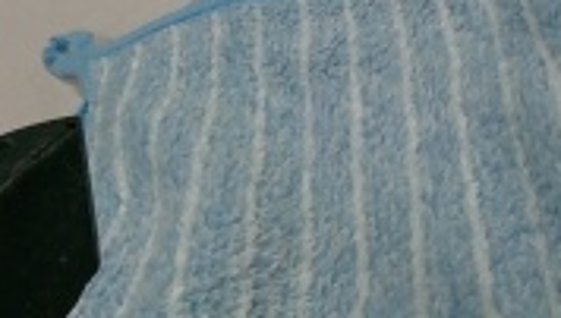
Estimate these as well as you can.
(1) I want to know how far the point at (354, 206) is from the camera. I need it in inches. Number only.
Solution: 6.6
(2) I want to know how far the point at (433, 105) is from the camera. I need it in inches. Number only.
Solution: 6.9
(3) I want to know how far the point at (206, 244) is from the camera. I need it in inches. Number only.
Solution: 7.0
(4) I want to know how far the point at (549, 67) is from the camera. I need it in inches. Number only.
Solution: 6.5
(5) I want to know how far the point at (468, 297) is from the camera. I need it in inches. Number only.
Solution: 5.8
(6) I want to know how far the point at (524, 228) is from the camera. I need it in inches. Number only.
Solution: 5.8
